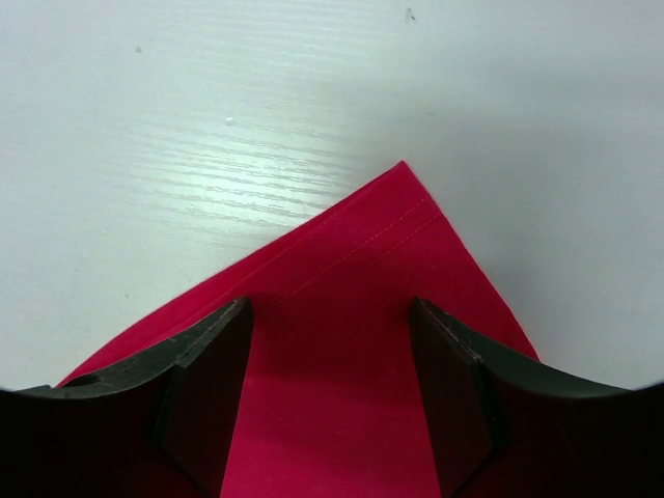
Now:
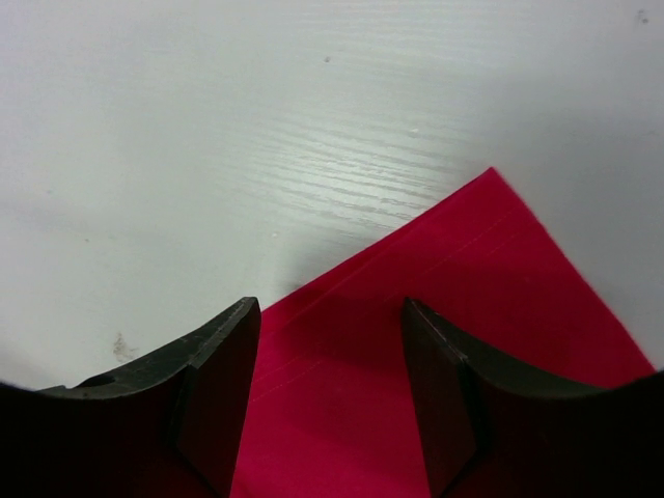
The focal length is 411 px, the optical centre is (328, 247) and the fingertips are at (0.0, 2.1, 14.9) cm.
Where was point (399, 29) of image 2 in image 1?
[206, 20]
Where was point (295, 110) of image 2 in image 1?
[111, 102]
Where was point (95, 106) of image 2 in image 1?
out of view
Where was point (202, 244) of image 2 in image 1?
[23, 248]
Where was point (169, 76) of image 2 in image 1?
out of view
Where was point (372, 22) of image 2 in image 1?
[179, 12]
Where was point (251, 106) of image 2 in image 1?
[61, 98]
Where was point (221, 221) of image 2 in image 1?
[42, 222]
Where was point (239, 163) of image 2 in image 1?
[55, 159]
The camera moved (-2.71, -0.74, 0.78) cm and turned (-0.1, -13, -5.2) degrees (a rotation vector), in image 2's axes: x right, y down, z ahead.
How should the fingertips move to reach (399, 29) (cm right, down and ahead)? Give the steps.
Match in image 1: (206, 20)
Lens distortion: small
Without the rotation = (206, 20) rotated by (0.1, 13, 5.2) degrees = (323, 21)
Parallax in x = 323 - 399 = -76 px
Pixels from centre = 323 - 328 = -5 px
Depth = (focal length * move right - pixels from centre * move ahead) / parallax = (411 * (-2.71) - (-5) * 0.78) / (-76) = (-1113.81 - (-3.9)) / (-76) = -1109.91 / (-76) = 14.6 cm
Right of the camera = (x - centre x) * depth / focal length = (399 - 328) * 14.6 / 411 = 2.5 cm
Down from the camera = (y - centre y) * depth / focal length = (29 - 247) * 14.6 / 411 = -7.7 cm
From the fingertips = (right, down, depth) - fingertips = (2.5, -7.7, 14.6) - (0.0, 2.1, 14.9) = (2.5, -9.8, -0.3) cm
Would closing now pinch that exact spot? no
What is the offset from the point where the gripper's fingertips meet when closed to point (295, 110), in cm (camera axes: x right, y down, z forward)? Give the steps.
Match in image 1: (111, 102)
Lens distortion: small
Without the rotation = (111, 102) rotated by (0.1, 13, 5.2) degrees = (231, 100)
Parallax in x = 231 - 295 = -64 px
Pixels from centre = 231 - 328 = -97 px
Depth = (focal length * move right - pixels from centre * move ahead) / parallax = (411 * (-2.71) - (-97) * 0.78) / (-64) = (-1113.81 - (-75.66)) / (-64) = -1038.15 / (-64) = 16.2 cm
Right of the camera = (x - centre x) * depth / focal length = (295 - 328) * 16.2 / 411 = -1.3 cm
Down from the camera = (y - centre y) * depth / focal length = (110 - 247) * 16.2 / 411 = -5.4 cm
From the fingertips = (right, down, depth) - fingertips = (-1.3, -5.4, 16.2) - (0.0, 2.1, 14.9) = (-1.3, -7.5, 1.3) cm
Would closing now pinch that exact spot? no
